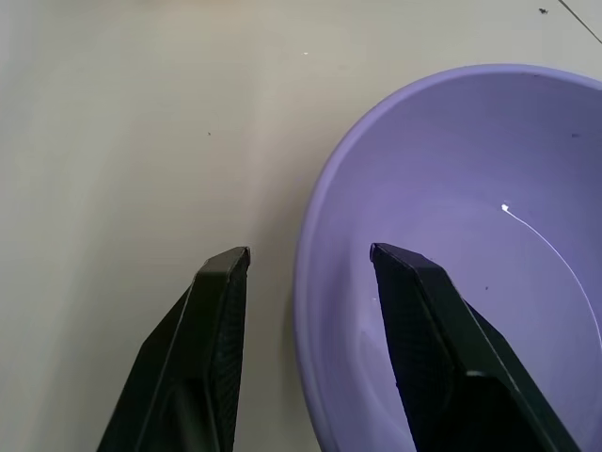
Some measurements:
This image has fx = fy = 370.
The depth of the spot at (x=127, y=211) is 0.13 meters.
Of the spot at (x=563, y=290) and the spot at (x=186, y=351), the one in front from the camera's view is the spot at (x=186, y=351).
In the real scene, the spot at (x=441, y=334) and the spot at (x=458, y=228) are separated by 0.08 meters, point to point.
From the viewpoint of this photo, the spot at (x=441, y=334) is 0.06 meters away.
